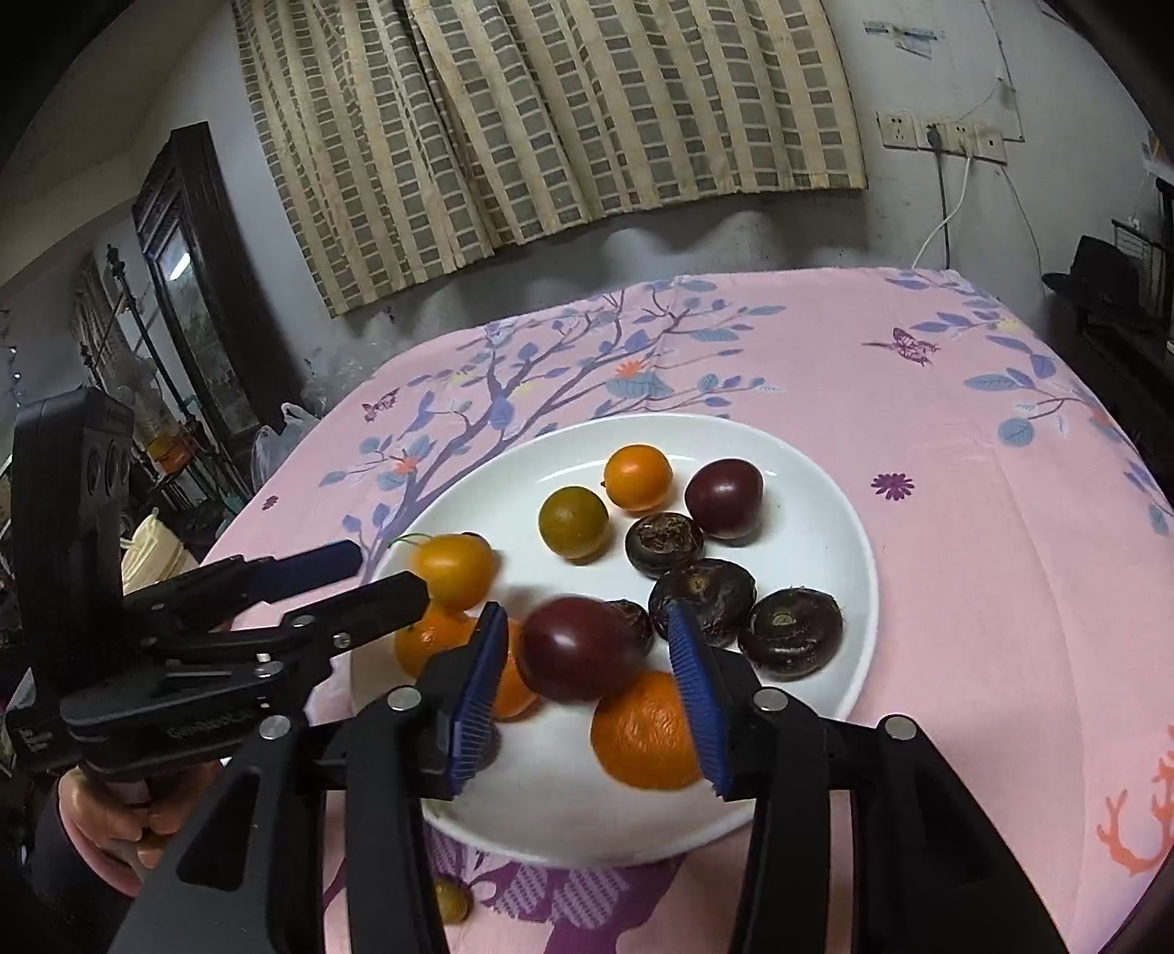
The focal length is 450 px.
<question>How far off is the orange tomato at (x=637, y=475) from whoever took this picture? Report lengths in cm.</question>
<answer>24.1 cm</answer>
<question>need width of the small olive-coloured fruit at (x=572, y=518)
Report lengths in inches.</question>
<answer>1.4 in</answer>
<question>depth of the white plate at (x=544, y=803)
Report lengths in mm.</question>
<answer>148 mm</answer>
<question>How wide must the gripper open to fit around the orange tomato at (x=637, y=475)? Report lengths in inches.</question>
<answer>1.5 in</answer>
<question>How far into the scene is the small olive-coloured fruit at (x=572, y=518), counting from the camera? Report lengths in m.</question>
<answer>0.231 m</answer>
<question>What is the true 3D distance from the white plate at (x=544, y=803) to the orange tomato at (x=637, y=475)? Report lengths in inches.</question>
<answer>6.6 in</answer>
